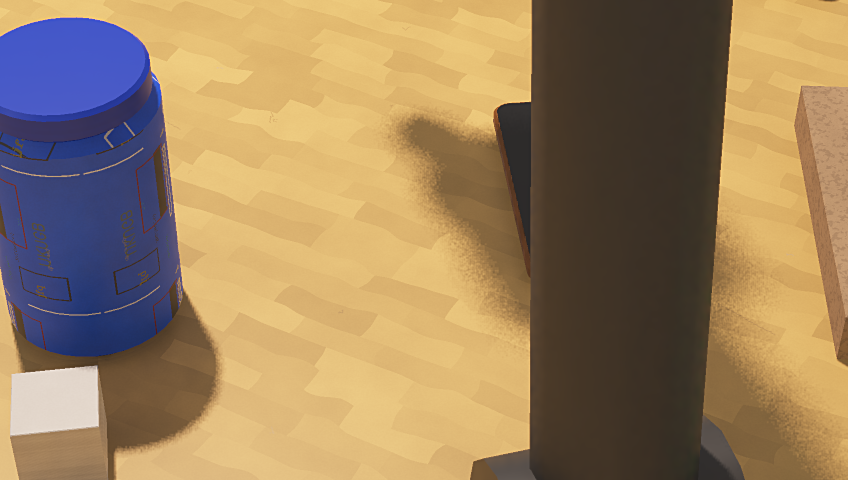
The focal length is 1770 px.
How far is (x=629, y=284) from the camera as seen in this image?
537mm

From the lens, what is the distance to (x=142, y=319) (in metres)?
0.855

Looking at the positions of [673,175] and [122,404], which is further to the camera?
[122,404]

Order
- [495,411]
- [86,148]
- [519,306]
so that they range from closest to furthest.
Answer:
[86,148]
[495,411]
[519,306]

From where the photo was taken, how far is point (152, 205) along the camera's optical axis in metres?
0.823

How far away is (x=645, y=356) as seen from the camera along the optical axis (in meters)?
0.553

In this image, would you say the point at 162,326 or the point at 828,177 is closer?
the point at 162,326

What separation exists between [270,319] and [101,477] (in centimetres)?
13.0

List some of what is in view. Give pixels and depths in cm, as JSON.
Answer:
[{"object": "jar", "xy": [84, 189], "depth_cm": 79.0}]

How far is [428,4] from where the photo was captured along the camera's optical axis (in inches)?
43.34

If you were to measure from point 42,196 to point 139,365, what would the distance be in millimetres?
111

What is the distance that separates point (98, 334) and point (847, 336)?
0.361 meters

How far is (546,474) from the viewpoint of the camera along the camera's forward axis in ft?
1.951

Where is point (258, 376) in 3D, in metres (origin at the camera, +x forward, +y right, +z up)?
(0.855, -0.080, -0.066)

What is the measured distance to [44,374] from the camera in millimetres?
801

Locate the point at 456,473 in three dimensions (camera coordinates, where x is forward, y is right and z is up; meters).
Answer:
(0.809, 0.015, -0.107)

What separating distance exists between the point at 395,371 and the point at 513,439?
7.1 centimetres

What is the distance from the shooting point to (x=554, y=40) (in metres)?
0.504
